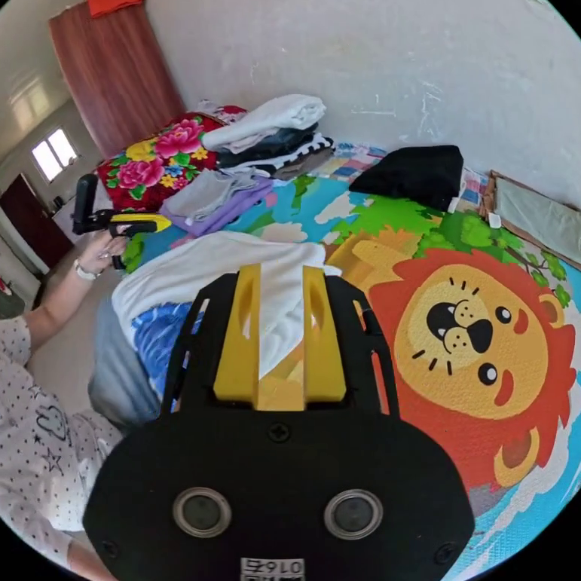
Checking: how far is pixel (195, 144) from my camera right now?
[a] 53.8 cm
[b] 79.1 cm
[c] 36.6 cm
[b]
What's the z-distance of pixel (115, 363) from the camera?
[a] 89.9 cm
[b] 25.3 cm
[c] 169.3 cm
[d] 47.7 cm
[d]
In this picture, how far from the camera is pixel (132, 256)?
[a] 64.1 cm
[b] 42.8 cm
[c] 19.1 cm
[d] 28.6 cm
[a]
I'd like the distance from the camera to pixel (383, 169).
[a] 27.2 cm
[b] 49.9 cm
[b]
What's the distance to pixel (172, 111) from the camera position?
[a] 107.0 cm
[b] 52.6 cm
[a]
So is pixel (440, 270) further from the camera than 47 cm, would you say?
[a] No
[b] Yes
[a]
